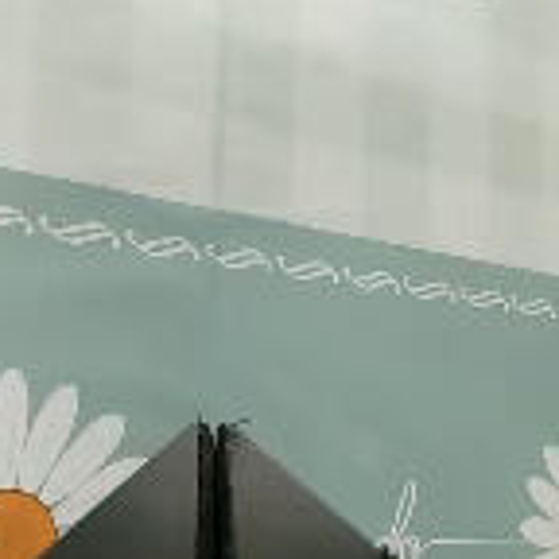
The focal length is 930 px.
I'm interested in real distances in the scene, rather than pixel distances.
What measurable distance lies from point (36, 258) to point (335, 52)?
0.564ft

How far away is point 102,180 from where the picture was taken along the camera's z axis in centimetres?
35.0

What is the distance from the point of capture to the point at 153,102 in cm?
36.6

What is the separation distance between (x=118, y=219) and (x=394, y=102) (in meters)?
0.155

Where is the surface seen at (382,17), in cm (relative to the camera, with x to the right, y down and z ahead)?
(4.8, -12.2, 44.1)

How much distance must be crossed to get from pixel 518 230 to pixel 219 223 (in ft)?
0.568

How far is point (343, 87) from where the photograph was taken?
1.384 feet

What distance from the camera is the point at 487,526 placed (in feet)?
1.424

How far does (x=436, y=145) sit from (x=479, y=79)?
4.8 cm

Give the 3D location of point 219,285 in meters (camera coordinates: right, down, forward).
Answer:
(-0.024, 0.002, 0.372)

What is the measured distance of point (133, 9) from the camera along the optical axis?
366mm

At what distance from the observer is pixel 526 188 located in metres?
0.481

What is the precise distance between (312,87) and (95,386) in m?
0.166

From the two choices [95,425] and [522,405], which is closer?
[95,425]

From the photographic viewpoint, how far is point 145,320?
1.152 feet

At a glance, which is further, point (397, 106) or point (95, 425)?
point (397, 106)

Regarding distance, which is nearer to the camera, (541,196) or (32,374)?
(32,374)

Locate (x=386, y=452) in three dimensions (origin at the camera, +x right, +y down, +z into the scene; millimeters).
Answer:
(46, 75, 407)

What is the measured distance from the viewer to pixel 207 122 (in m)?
0.379

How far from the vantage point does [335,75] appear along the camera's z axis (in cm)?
42.0

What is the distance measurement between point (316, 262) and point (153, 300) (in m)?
0.081
